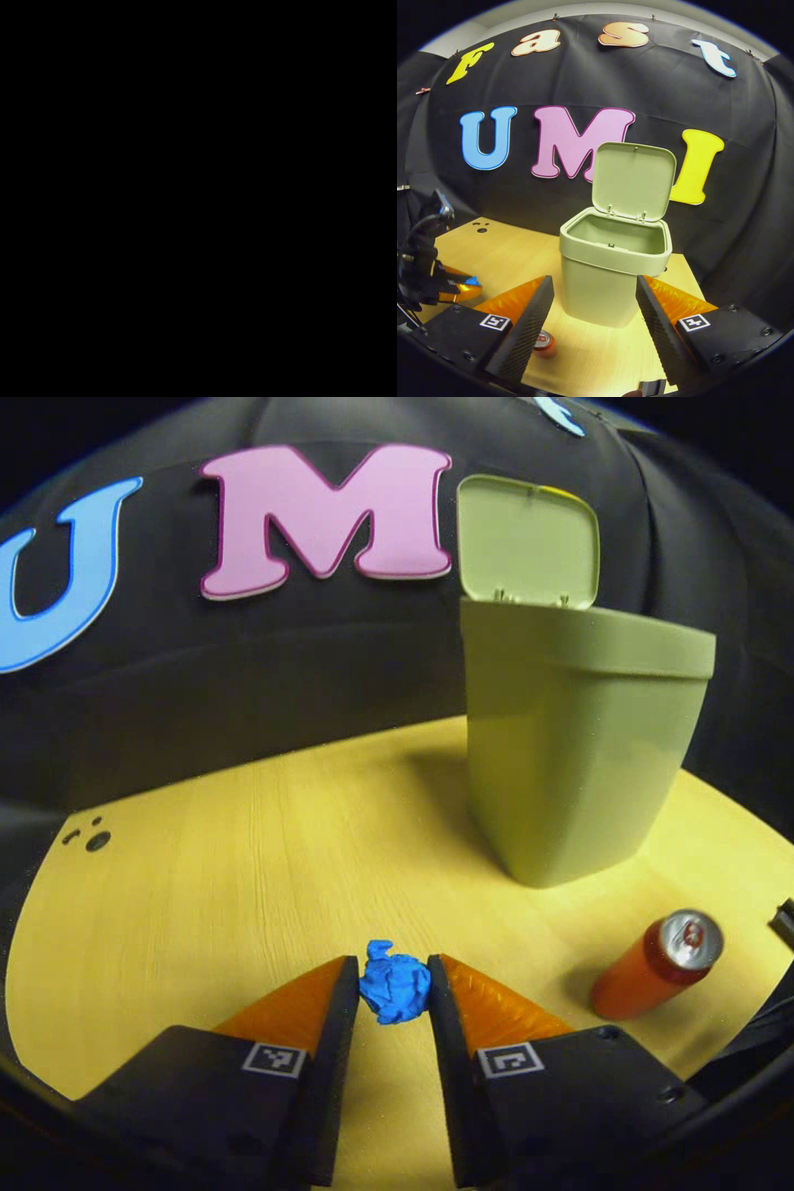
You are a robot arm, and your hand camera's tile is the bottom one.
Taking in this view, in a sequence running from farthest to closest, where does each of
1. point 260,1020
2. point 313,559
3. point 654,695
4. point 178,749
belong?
point 178,749 → point 313,559 → point 654,695 → point 260,1020

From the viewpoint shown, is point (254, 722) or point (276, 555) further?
point (254, 722)

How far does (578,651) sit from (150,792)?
2.133ft

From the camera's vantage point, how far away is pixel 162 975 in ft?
0.772

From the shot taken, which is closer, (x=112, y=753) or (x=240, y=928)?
(x=240, y=928)

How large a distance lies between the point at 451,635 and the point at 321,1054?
1.922 feet

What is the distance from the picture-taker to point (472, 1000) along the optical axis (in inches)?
3.78

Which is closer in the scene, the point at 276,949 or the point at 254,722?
the point at 276,949

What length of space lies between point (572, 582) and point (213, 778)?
0.624 m

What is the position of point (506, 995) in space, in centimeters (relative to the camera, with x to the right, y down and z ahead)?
(3.8, 7.7, 9.8)

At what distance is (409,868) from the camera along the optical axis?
0.354 metres

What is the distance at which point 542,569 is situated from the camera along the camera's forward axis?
0.979ft

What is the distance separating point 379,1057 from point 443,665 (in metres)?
0.588

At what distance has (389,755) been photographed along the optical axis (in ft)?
1.849

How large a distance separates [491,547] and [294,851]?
44.3cm

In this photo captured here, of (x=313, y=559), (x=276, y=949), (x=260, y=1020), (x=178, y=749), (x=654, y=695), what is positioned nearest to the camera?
(x=260, y=1020)

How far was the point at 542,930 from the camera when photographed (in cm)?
27.3

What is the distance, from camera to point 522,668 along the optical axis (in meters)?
0.226

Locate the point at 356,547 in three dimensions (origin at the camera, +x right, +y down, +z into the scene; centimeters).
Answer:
(-5.0, -37.9, 36.4)

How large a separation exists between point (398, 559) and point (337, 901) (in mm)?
493

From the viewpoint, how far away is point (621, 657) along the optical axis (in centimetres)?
16.7

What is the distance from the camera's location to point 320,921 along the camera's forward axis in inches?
11.79

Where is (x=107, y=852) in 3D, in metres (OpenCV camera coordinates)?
(-0.429, 0.094, 0.387)
